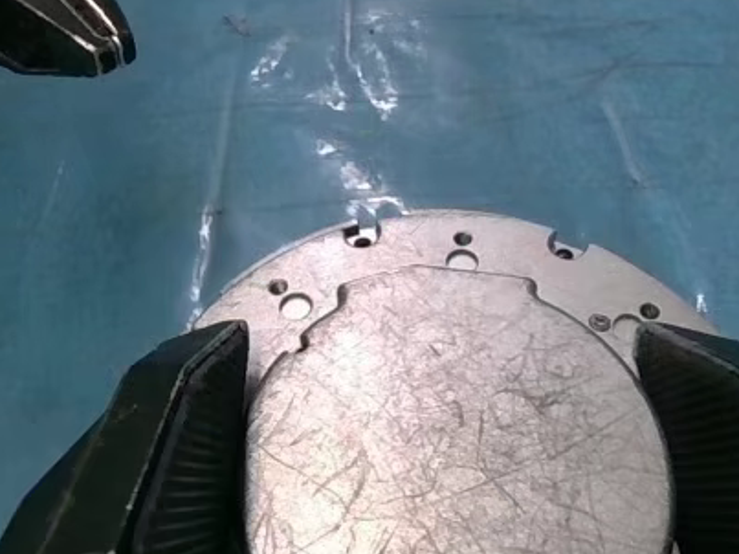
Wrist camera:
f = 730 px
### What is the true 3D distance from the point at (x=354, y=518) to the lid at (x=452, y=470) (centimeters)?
1.3

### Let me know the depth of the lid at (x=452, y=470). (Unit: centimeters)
8.5

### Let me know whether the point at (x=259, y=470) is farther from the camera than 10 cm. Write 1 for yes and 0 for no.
0

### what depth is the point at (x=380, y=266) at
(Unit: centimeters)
11.3

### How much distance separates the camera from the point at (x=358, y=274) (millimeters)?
112

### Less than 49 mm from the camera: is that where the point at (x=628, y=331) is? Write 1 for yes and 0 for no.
0

